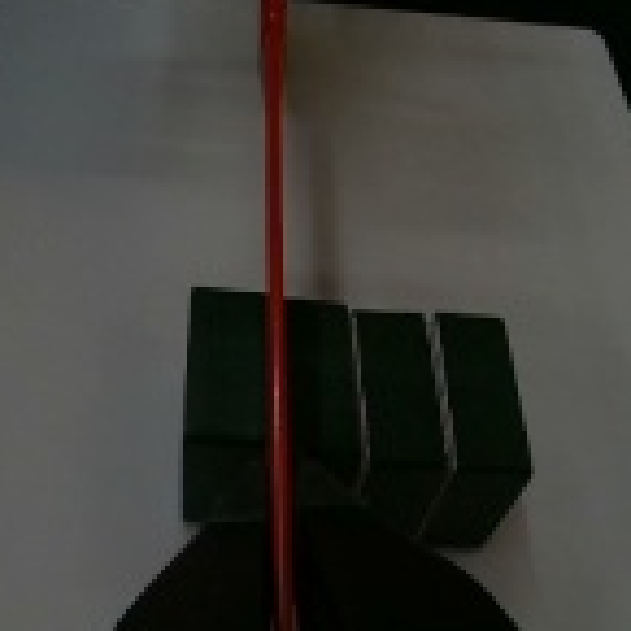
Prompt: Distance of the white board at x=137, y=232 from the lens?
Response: around 0.235 meters

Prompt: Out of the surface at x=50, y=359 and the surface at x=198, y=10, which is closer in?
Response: the surface at x=50, y=359

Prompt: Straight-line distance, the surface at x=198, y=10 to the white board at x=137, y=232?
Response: around 0.096 meters

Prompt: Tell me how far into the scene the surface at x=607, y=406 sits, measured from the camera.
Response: around 0.234 meters

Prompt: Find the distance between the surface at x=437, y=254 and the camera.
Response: around 0.253 meters

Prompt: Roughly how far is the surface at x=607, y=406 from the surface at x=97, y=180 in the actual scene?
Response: around 0.185 meters

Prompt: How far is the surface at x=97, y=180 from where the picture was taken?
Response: around 0.243 meters

